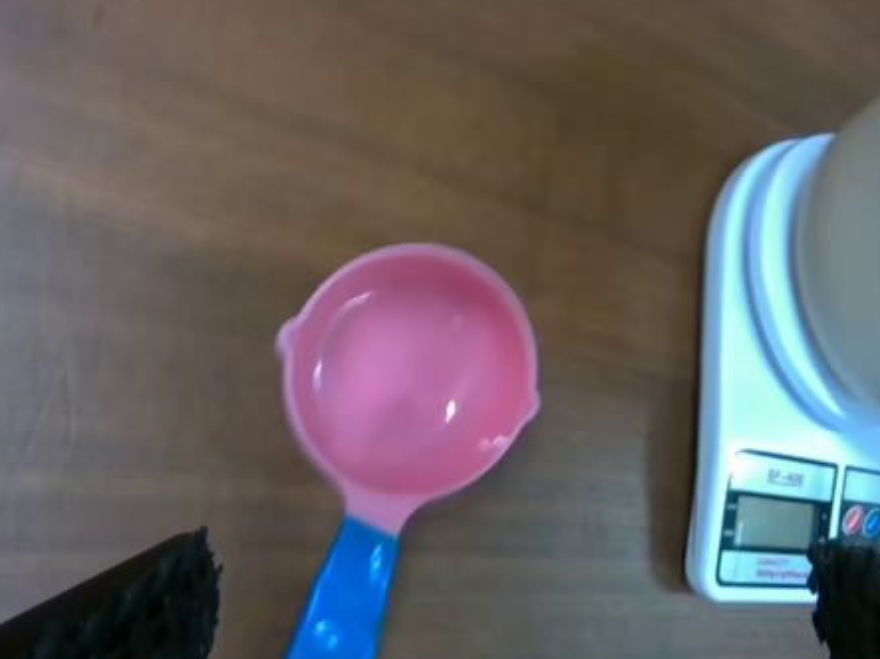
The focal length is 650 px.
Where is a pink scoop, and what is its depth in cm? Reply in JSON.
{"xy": [406, 350], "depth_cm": 21.2}
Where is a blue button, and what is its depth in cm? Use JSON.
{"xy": [875, 513], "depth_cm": 30.3}
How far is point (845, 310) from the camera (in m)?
0.236
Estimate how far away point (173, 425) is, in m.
0.184
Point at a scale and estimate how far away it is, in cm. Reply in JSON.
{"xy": [813, 471], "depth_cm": 28.2}
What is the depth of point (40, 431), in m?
0.168
